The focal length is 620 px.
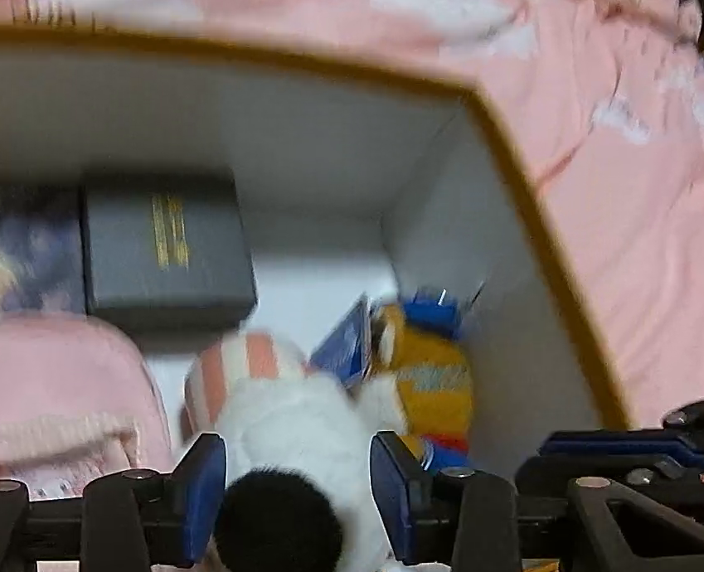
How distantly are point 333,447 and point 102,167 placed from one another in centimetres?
17.0

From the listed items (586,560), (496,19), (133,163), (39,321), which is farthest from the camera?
(496,19)

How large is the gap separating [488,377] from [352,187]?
12.8cm

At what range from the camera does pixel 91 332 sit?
0.210m

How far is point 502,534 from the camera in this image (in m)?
0.084

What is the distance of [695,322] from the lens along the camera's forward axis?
0.305 metres

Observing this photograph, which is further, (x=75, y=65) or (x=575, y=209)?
(x=575, y=209)

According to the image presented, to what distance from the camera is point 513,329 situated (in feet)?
0.876

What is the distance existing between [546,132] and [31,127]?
1.466 ft

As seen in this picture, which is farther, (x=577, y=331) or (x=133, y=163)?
(x=133, y=163)

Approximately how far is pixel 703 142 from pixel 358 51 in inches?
20.06

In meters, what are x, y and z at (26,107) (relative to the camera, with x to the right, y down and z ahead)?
(-0.133, -0.075, 0.224)

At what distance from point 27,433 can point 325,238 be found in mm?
204

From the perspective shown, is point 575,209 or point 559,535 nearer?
point 559,535

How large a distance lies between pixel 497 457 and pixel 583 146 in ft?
1.137

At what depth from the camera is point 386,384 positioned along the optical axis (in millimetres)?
242

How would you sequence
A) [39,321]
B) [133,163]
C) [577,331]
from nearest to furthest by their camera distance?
1. [39,321]
2. [577,331]
3. [133,163]

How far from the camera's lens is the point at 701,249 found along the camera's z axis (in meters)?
0.359

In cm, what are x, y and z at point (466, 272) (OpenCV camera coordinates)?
(5.6, -0.7, 29.7)

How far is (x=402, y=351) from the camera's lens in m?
0.249

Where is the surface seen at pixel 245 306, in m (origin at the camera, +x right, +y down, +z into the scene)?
(-0.046, 0.009, 0.266)

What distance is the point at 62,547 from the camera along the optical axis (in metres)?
0.086

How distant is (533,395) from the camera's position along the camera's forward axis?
0.255m
